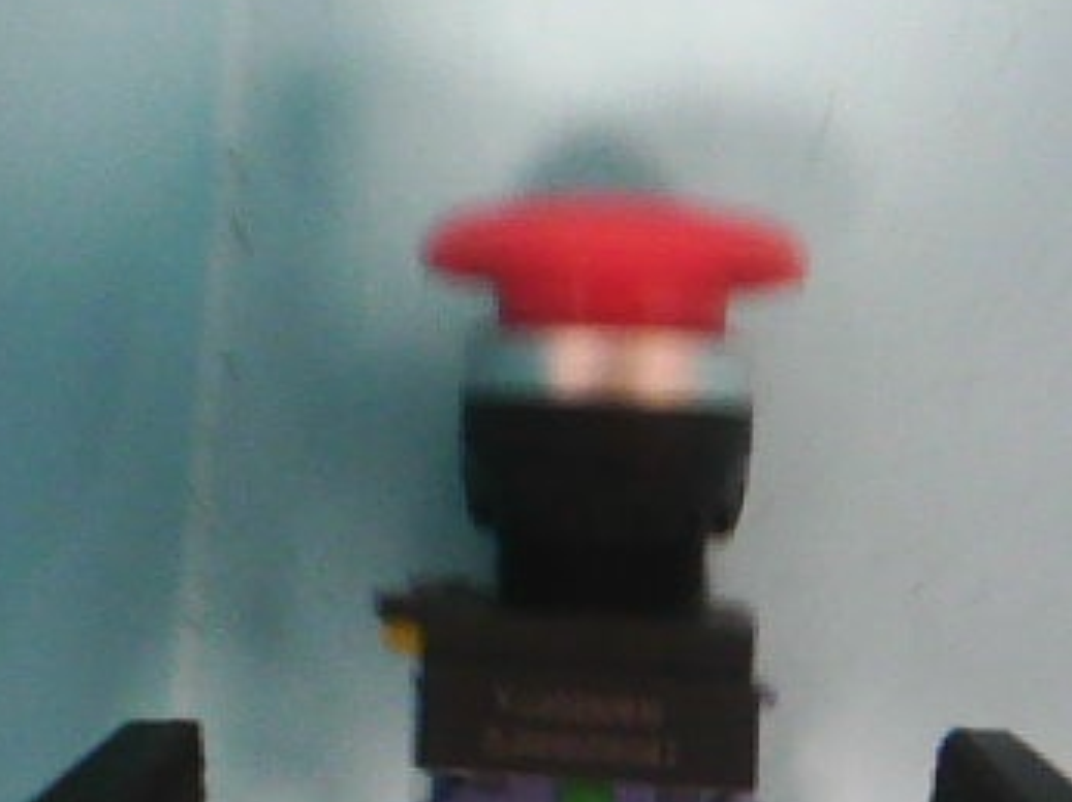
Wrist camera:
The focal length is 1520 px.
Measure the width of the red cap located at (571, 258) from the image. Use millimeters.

approx. 12 millimeters

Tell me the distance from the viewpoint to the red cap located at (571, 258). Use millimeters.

approx. 143 millimeters

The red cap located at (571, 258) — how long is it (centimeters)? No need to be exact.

approx. 4 centimeters

